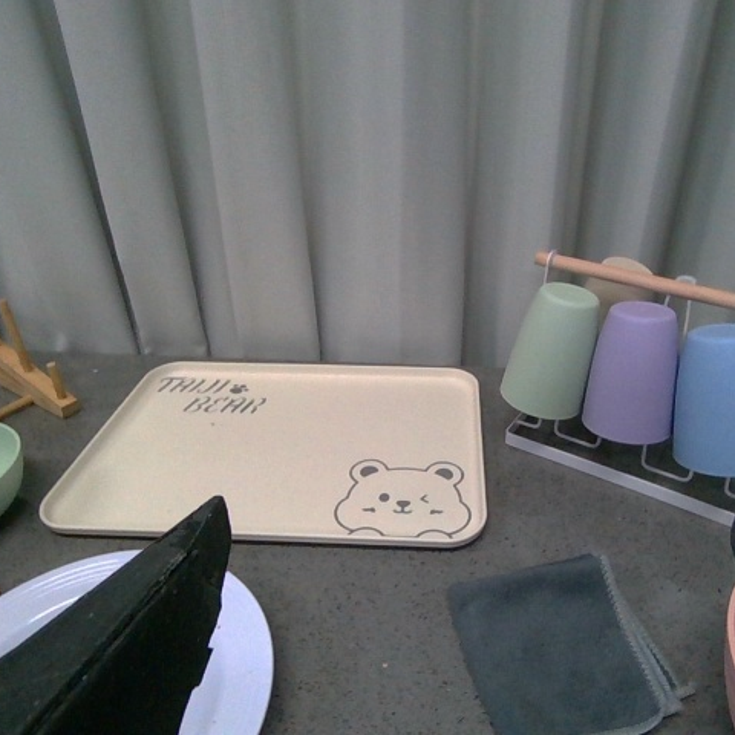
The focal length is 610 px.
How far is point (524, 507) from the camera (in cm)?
52.5
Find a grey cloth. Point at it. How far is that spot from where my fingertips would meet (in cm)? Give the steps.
Where the fingertips would meet: pixel (466, 512), depth ≈ 10.0 cm
Grey cloth: pixel (556, 643), depth ≈ 39.9 cm
Forward = object depth - fingertip depth = 39.9 - 10.0 = 29.9 cm
Right of the fingertips ≈ 8.2 cm
Down from the fingertips ≈ 15.4 cm
Straight-line distance = √(forward² + right² + down²) = √(29.9² + 8.2² + 15.4²) = 34.6 cm
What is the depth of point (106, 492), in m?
0.544
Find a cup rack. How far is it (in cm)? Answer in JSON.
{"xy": [706, 291], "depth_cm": 51.0}
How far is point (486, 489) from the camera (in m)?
0.546
